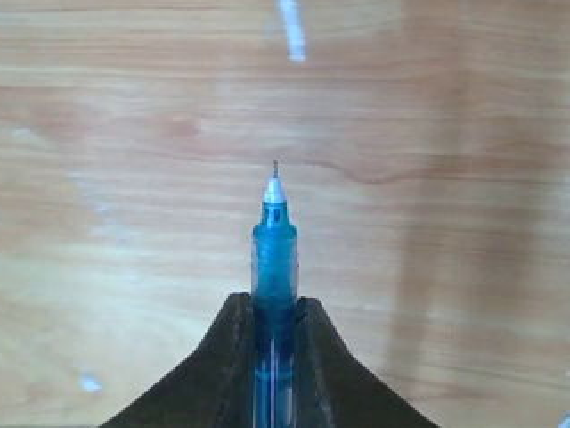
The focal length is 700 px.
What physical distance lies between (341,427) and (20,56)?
7.76 inches

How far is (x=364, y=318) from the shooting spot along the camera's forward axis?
208mm

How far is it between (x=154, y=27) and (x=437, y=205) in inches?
4.02

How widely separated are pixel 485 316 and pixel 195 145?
101 millimetres

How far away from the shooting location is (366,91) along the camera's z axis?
0.196 metres

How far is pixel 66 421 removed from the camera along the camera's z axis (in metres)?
0.254

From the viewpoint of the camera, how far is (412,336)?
20.3 centimetres

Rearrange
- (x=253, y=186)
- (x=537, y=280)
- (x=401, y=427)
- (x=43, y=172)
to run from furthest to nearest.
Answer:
(x=43, y=172) > (x=253, y=186) > (x=537, y=280) > (x=401, y=427)

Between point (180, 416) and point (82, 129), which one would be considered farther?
point (82, 129)

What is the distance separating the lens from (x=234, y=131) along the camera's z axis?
0.694 feet

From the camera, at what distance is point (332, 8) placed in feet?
0.641

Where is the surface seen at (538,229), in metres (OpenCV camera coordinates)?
(0.068, 0.004, 0.186)

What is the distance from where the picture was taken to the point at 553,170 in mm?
183

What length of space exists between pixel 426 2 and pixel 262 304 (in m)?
0.099

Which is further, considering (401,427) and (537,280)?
(537,280)

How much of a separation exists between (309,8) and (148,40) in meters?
0.053

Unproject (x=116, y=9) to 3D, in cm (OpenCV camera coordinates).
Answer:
(-5.3, -6.4, 21.8)

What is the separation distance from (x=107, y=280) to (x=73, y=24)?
86mm

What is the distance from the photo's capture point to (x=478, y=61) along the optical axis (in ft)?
0.606

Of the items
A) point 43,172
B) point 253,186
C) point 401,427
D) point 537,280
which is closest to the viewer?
point 401,427

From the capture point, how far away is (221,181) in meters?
0.216

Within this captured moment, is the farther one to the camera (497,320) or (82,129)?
(82,129)

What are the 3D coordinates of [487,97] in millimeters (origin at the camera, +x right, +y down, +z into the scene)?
(54, -31, 185)
